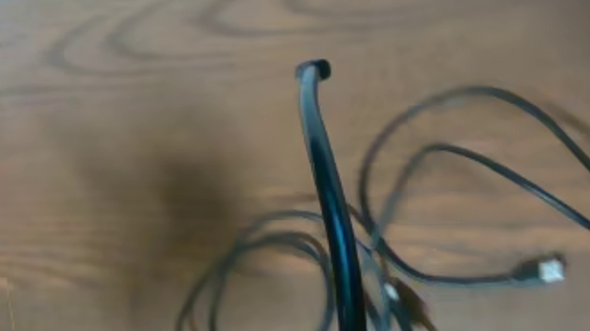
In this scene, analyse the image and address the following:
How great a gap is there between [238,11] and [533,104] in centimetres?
28.6

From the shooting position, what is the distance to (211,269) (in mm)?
493

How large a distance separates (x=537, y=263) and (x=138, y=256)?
1.118 feet

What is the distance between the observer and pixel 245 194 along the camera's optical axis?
0.50 m

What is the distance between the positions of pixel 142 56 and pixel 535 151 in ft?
1.28

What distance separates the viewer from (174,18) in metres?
0.59

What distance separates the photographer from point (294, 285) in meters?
0.46

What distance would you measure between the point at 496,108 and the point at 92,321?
39.7 centimetres

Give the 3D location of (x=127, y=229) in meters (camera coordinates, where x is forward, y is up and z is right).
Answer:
(0.545, -0.060, -0.152)

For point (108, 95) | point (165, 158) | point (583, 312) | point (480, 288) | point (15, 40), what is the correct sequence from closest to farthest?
point (583, 312), point (480, 288), point (165, 158), point (108, 95), point (15, 40)

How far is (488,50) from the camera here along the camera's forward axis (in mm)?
434

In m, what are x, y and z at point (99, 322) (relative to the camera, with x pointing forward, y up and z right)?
(0.531, -0.142, -0.175)

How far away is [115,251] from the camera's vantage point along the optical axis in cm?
54.5

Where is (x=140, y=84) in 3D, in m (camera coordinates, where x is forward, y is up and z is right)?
(0.587, 0.078, -0.150)

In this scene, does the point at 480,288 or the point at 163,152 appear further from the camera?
the point at 163,152

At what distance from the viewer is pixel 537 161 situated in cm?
39.5

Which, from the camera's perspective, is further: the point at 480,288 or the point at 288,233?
the point at 288,233

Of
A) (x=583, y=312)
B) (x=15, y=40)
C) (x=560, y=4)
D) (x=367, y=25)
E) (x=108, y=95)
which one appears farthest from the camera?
(x=15, y=40)

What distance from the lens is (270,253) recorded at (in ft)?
1.55

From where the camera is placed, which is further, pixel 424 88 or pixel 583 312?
pixel 424 88

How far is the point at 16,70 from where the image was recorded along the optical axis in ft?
2.23

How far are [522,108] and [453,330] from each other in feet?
0.55

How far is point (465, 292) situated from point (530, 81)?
16.0 centimetres
